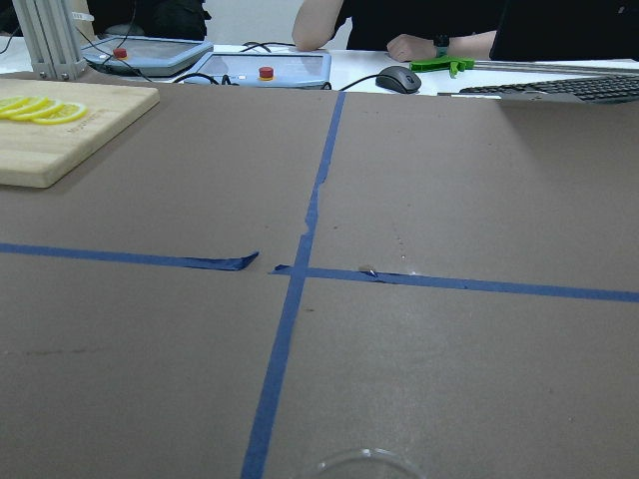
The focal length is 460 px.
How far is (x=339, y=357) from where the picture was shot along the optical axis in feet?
0.85

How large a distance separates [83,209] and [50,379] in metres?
0.18

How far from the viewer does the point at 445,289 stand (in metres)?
0.31

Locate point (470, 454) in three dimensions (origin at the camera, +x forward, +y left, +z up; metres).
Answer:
(0.214, -0.070, -0.101)

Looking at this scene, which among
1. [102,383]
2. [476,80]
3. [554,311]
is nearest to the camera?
[102,383]

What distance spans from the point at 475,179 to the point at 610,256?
13.8cm

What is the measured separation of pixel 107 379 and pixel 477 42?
1.17m

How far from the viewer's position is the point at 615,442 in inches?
8.68

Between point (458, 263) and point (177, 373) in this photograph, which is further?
point (458, 263)

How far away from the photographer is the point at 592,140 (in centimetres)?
52.3

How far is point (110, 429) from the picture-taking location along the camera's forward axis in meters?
0.22

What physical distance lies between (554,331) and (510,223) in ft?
0.40

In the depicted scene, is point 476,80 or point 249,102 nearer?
point 249,102

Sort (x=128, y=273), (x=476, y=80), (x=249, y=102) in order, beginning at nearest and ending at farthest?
(x=128, y=273)
(x=249, y=102)
(x=476, y=80)

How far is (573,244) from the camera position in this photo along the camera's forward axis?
0.35m

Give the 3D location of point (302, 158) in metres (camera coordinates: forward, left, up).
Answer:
(0.470, 0.019, 0.081)

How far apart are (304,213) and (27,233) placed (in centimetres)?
21.4

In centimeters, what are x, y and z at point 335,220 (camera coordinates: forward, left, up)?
(37.6, -1.2, 1.5)

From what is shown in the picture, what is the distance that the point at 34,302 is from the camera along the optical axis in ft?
0.95

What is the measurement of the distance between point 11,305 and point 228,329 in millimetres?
139

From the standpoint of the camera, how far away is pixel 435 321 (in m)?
0.28

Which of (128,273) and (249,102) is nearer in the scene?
(128,273)

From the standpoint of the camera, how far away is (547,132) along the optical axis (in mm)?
540
